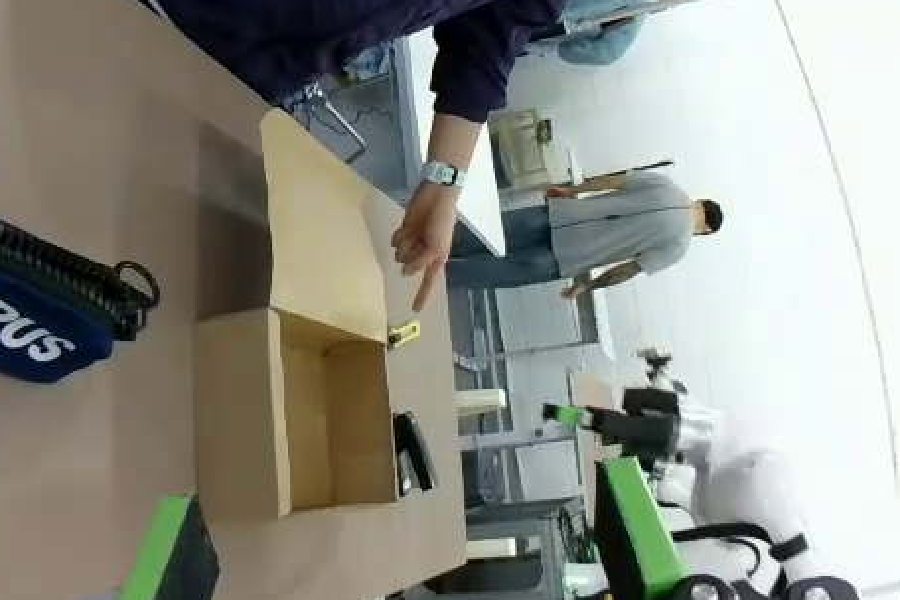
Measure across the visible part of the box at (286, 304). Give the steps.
True size ≈ 41.8 cm
Opposite edges: (274, 111), (299, 511)
Size in pixels = √((299 - 274)² + (511 - 111)²) = 401 px
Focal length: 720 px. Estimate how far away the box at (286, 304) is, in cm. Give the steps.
Depth = focal length · true size / size in pixels = 720 · 41.8 / 401 = 75.1 cm
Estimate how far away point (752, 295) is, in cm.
377.0
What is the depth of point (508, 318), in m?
4.173
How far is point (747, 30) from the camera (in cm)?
411.7
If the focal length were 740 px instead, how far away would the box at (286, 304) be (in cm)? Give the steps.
Depth = focal length · true size / size in pixels = 740 · 41.8 / 401 = 77.1 cm
